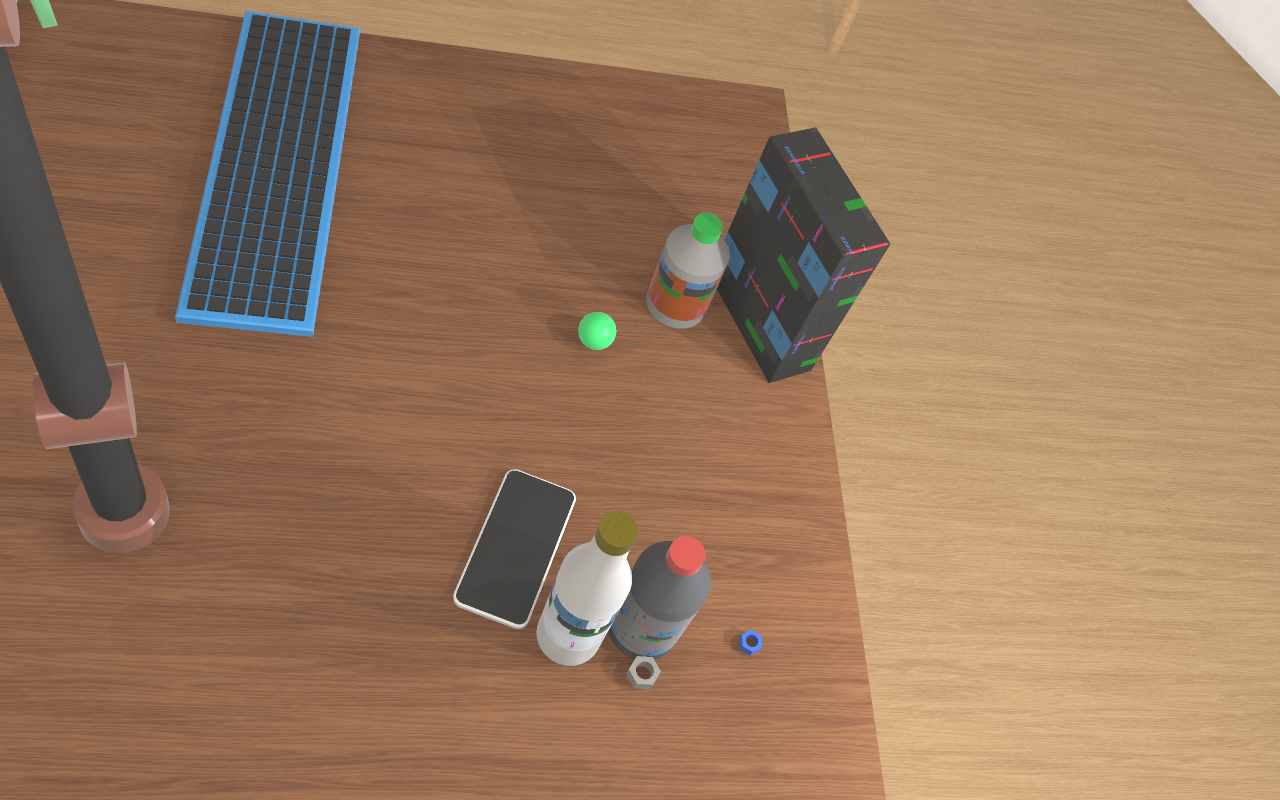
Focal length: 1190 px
If I'm looking through this camera, how far away is the nut @ (649,666) (centimetres)? A rough figure will do. Don't use digits. Answer: One hundred eight centimetres.
For this image, is the bottle @ (588,592) less than 61 centimetres away from the camera? Write 1 for yes and 0 for no. Answer: 0
Does the point at (829,125) appear closer to the camera than the ball @ (597,330) in this picture? Write 1 for yes and 0 for no. Answer: 0
From where this photo was taken, how far away is the point at (50,440) (centimetres)? A rough figure will do. Don't use digits. Answer: Eighty-seven centimetres.
Camera-to-point at (584,330) range (centimetres)? A rough figure will do. Don't use digits. Answer: One hundred twenty-three centimetres.
